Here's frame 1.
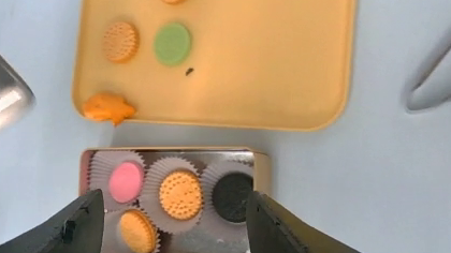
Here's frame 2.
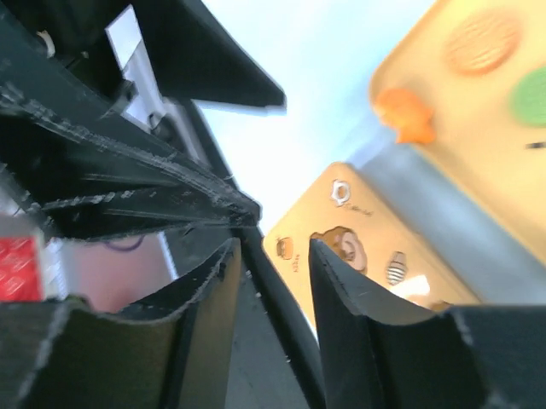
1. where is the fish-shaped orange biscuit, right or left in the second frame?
Right.
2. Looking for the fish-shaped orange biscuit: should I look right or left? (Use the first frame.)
Left.
